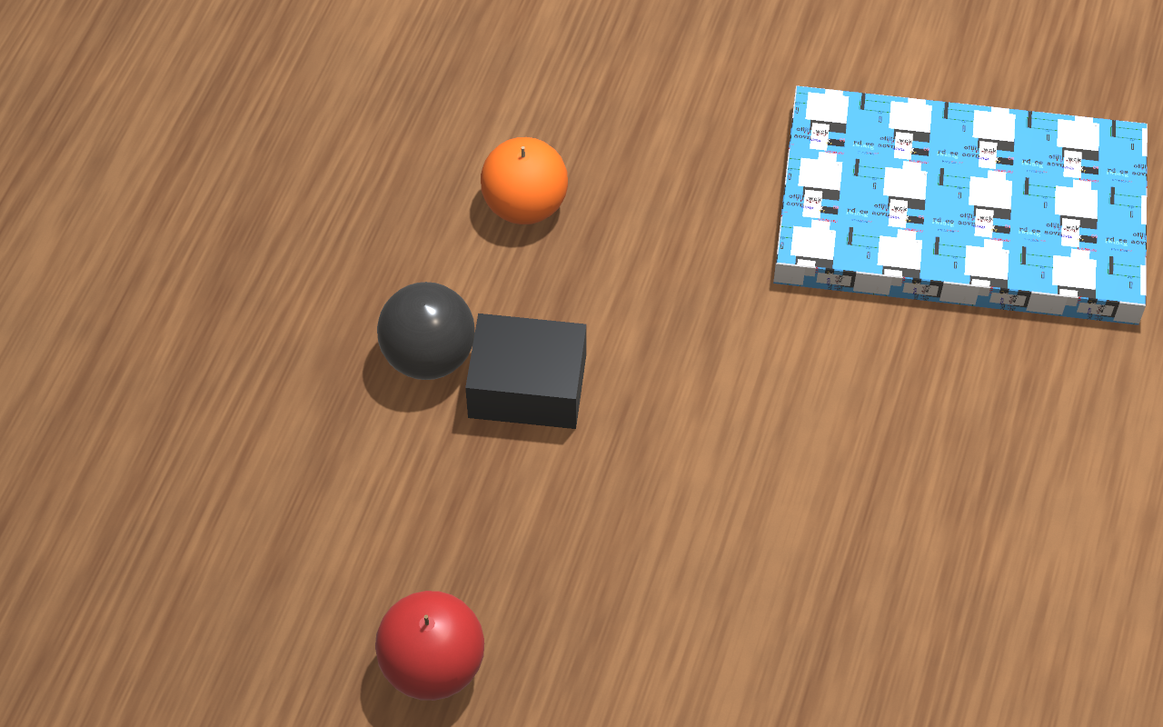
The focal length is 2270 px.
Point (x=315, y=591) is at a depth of 4.9 feet.
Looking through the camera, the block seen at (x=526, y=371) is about 5.0 feet away.
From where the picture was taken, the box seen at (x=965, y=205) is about 5.3 feet away.
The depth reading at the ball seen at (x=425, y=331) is 5.0 feet.
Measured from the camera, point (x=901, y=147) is 5.4 feet away.
